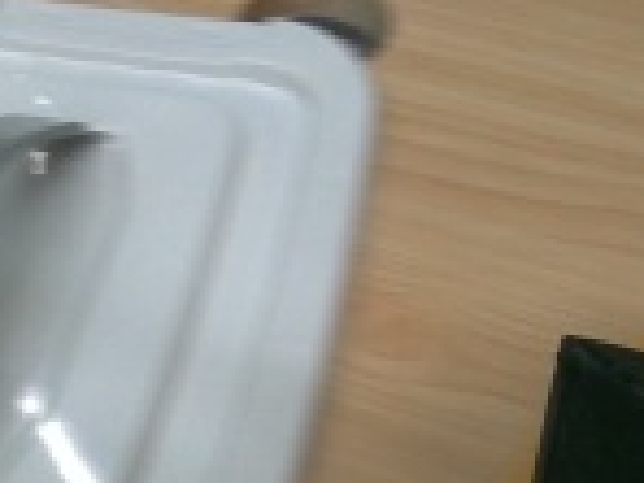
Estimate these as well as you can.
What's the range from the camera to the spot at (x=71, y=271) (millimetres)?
257 mm.
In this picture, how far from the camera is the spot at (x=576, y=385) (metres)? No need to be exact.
0.10 m.
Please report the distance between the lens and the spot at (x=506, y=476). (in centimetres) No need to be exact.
23 cm.
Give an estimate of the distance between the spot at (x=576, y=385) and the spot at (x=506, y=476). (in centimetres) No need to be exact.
14 cm.
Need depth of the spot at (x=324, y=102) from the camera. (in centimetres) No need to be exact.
29 cm.
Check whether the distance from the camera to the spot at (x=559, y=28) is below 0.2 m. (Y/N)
N.
